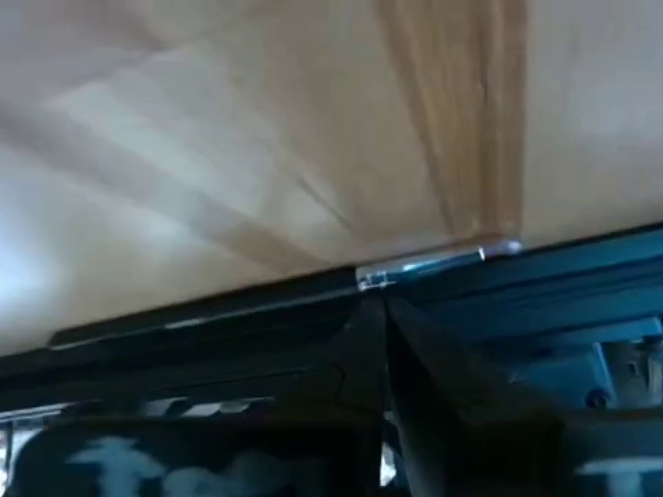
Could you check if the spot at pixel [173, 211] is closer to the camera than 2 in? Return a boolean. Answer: False
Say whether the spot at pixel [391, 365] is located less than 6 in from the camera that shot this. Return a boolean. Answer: True
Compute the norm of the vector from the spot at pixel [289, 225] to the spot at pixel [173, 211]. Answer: ~0.8 in.
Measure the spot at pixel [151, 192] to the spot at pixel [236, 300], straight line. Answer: ~2.9 in.
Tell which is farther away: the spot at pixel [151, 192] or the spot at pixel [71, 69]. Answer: The spot at pixel [151, 192].
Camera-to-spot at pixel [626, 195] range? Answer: ~3.3 in.
